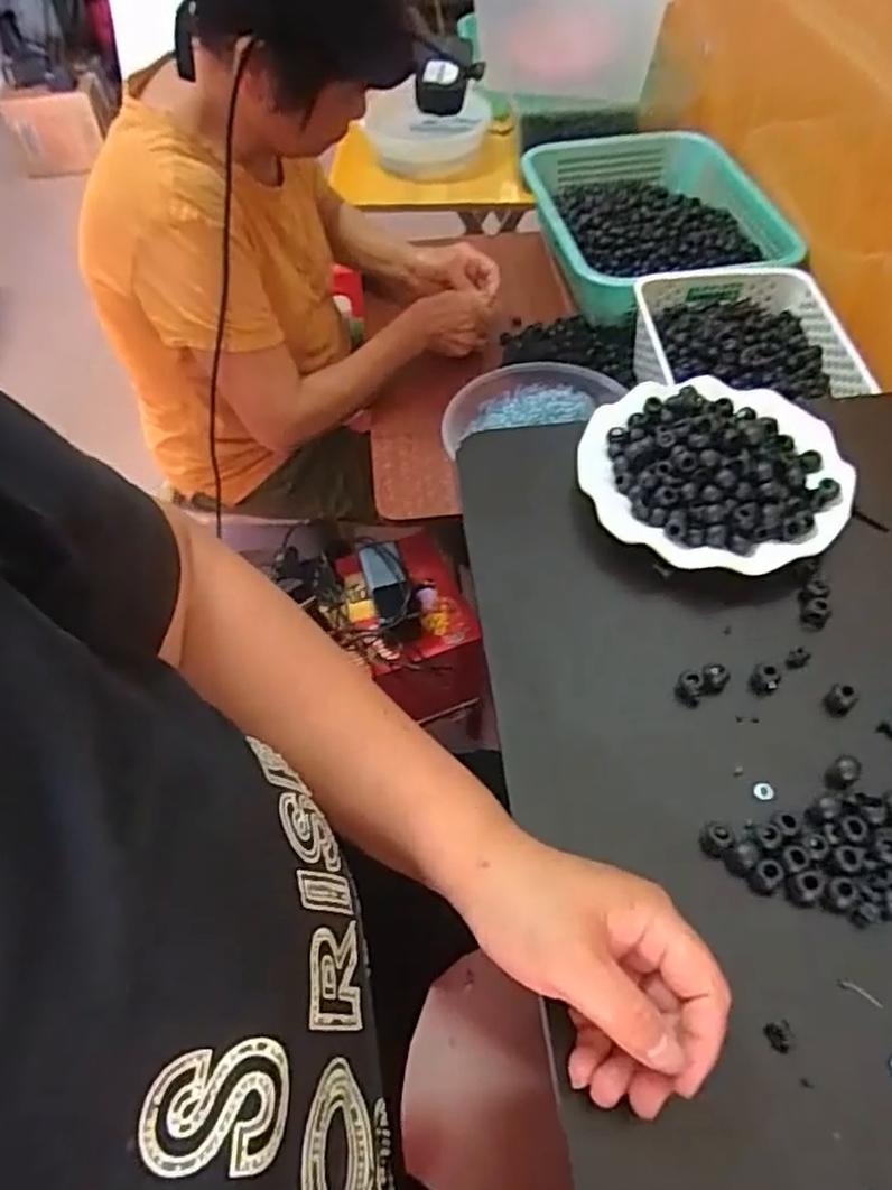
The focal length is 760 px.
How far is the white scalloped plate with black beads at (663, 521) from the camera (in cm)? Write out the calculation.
Opposite edges: (577, 475), (856, 475)
Actual size ≈ 19.6 cm
Size in the image = 856 − 577 = 279 px
Depth = focal length × actual size ÷ size in the image = 760 × 19.6 ÷ 279 = 53.4 cm
